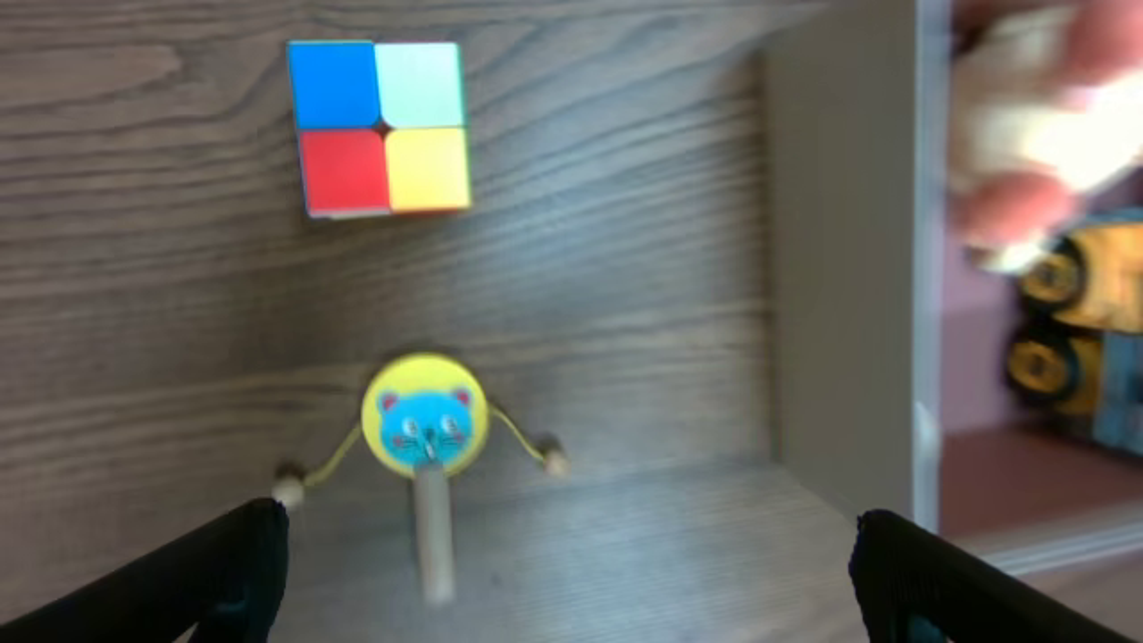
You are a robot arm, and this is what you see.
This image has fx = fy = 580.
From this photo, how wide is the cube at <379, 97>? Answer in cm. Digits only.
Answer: 4.9
